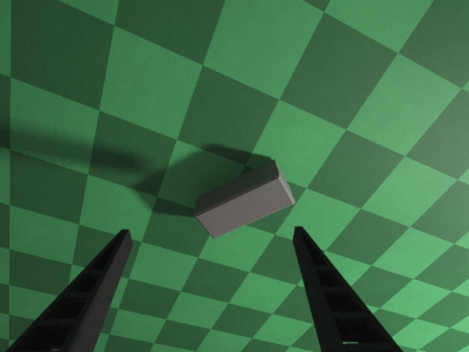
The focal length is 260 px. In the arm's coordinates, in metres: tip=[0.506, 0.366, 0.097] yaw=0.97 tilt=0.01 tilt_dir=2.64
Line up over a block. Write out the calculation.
Block: at (243, 200)
Where the gripper would land: (214, 211)
Gap right in the image ~ 0.018 m
Gap up in the image ~ 0.007 m
Image right, in the arm's axes = (cos(yaw), sin(yaw)) = (cos(0.97), sin(0.97)) = (0.565, 0.825)
Image up, in the arm's axes = (-sin(yaw), cos(yaw)) = (-0.825, 0.565)
Move = gap right * image right + gap up * image up = 0.018 * (0.565, 0.825) + 0.007 * (-0.825, 0.565) = (0.004, 0.019) m
Goal = tip + move = (0.506, 0.366) + (0.004, 0.019) = (0.510, 0.385) m
Distance to move = sqrt(0.004**2 + 0.019**2) = 0.019 m
Lined up to begin with (within 0.02 m)? 0.019 < 0.02, so yes
